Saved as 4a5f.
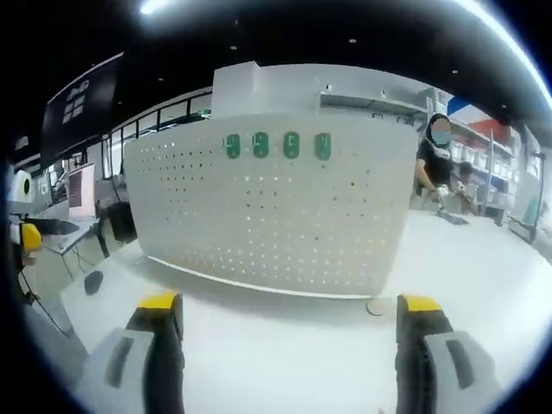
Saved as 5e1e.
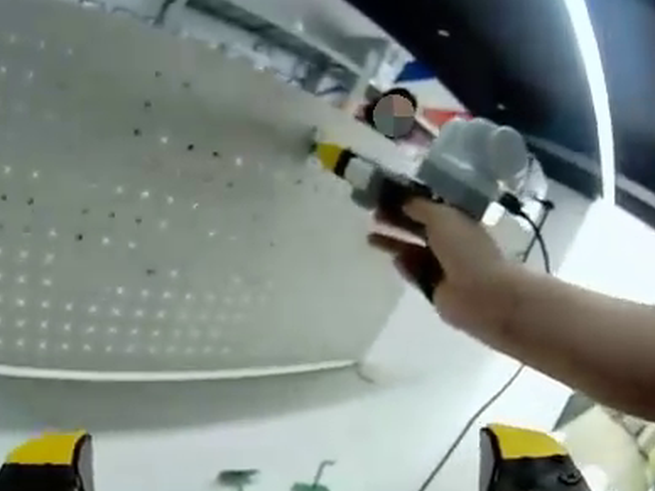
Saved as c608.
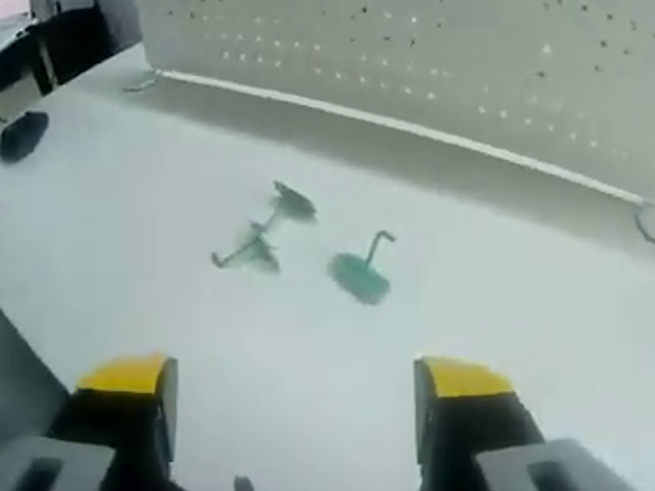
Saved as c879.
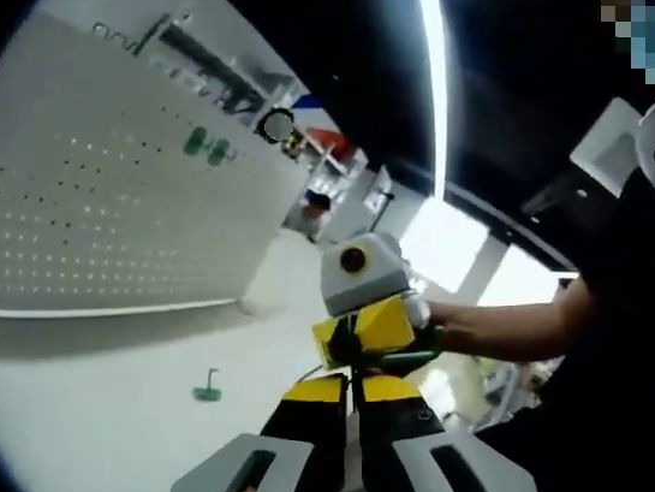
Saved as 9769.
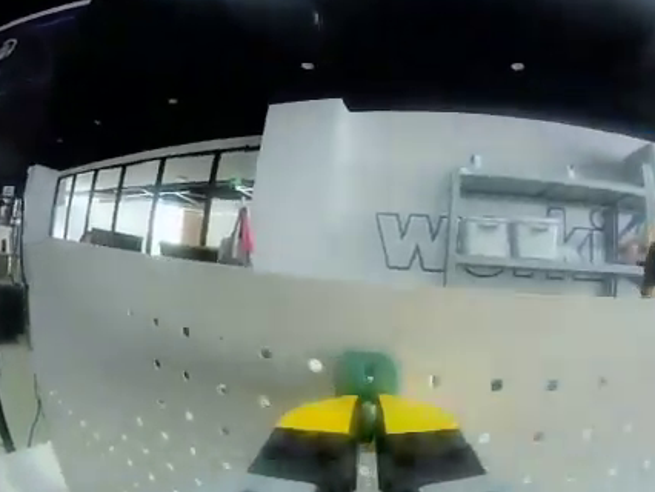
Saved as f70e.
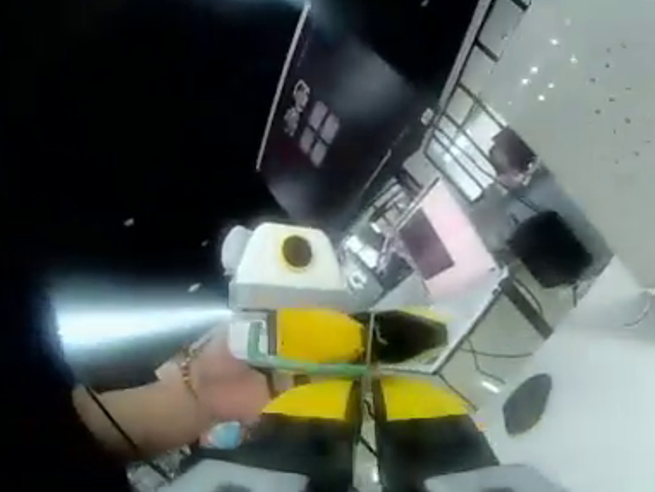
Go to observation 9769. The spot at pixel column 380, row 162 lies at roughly 9 feet from the camera.
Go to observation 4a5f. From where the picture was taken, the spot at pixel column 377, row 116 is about 7 feet away.
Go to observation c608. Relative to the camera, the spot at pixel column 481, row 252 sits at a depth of 1 foot.
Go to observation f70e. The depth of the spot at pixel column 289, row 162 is 3 feet.
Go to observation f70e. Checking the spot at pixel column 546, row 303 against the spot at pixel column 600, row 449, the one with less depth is the spot at pixel column 600, row 449.
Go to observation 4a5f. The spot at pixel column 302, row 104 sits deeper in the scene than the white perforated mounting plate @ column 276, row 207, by 7 feet.
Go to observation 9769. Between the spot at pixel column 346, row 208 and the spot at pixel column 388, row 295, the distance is 9 feet.
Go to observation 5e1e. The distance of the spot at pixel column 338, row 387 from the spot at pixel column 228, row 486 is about 1 foot.
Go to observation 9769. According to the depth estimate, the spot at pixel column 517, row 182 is 6 feet from the camera.
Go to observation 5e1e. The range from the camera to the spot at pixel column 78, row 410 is 1 foot.
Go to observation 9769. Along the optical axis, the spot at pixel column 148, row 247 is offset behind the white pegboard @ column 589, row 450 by 13 feet.
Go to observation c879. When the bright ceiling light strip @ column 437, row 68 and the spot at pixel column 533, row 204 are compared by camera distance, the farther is the spot at pixel column 533, row 204.
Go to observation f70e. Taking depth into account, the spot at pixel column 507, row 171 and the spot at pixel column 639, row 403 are 10 feet apart.
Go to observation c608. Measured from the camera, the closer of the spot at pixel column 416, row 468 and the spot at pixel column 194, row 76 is the spot at pixel column 416, row 468.
